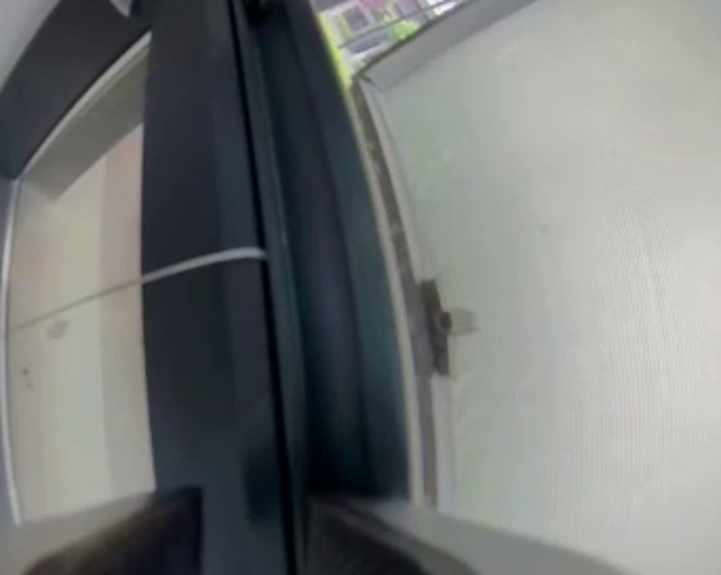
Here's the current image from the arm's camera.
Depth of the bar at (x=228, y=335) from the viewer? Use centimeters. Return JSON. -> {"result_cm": 11.0}
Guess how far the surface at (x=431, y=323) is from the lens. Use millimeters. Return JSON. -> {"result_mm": 392}
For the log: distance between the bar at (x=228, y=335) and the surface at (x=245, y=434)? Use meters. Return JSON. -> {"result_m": 0.038}
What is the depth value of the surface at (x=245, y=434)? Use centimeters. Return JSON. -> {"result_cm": 10.2}
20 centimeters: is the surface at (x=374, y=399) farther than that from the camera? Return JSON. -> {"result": false}
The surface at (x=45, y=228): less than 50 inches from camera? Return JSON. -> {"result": true}
